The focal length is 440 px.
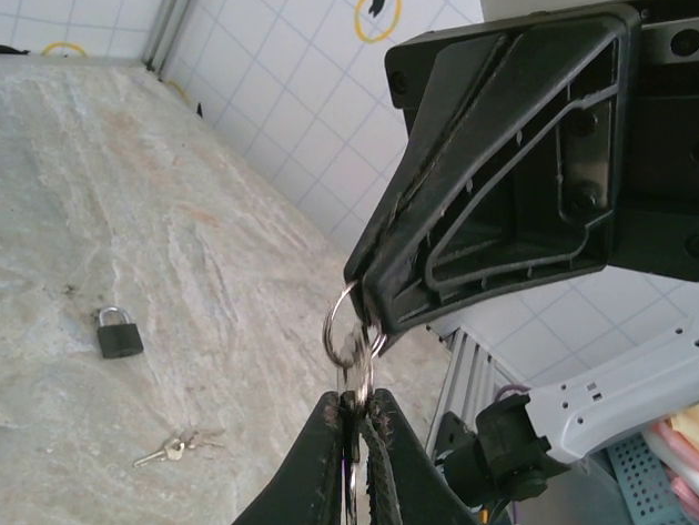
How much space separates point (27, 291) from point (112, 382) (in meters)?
0.108

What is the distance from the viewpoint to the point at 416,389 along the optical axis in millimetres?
596

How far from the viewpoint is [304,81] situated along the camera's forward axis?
0.721m

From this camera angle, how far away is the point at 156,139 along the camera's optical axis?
617 mm

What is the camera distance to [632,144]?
118 mm

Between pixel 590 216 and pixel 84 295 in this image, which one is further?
pixel 84 295

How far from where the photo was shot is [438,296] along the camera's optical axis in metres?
0.095

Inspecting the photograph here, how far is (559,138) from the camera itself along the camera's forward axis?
4.28 inches

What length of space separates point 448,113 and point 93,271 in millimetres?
418

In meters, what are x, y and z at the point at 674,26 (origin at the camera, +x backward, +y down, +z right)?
(-0.102, -0.056, 0.077)

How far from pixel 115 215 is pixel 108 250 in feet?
0.178

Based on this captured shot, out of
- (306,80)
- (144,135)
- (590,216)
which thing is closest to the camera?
(590,216)

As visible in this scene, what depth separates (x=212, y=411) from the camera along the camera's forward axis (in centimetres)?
39.7

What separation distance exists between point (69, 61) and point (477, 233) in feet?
2.363

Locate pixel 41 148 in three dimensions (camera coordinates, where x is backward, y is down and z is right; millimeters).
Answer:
(-478, -127, -342)

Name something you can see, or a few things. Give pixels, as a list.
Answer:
- key (354, 372)

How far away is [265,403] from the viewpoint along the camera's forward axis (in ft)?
1.429

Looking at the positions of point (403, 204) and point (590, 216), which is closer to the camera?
point (403, 204)
